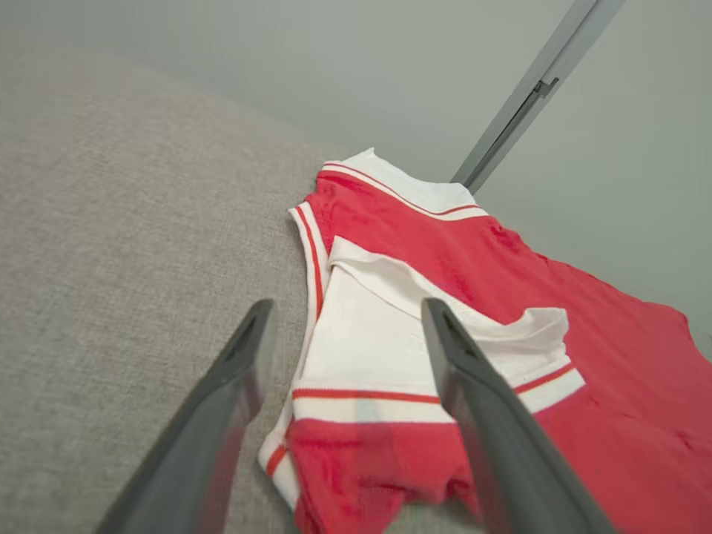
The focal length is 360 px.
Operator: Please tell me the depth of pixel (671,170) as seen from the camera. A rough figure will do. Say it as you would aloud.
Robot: seventy centimetres
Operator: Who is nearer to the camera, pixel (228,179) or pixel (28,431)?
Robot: pixel (28,431)
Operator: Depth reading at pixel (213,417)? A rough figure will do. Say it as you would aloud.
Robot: seven centimetres
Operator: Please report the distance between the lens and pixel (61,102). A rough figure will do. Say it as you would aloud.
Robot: twenty-two centimetres
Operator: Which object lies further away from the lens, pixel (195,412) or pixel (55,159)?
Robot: pixel (55,159)
